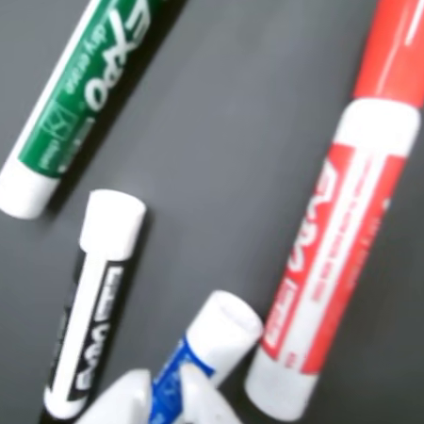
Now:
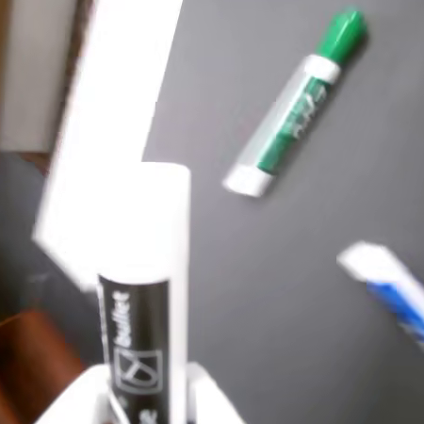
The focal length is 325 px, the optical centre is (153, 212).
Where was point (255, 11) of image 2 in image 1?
out of view
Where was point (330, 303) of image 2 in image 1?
hidden
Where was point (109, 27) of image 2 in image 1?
out of view
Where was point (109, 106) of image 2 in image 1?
out of view
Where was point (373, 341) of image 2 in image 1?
out of view
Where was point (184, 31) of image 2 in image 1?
out of view
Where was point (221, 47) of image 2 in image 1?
out of view
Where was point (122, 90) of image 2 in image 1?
out of view
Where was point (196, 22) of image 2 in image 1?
out of view
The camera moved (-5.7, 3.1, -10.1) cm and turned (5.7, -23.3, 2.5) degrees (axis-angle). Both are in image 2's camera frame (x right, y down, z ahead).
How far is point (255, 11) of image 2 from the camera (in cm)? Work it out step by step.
Same point in image 1: out of view, so can't triangulate
Estimated depth ≈ 21.6 cm
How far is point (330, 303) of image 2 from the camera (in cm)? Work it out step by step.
Same point in image 1: hidden, so can't triangulate
Estimated depth ≈ 21.6 cm
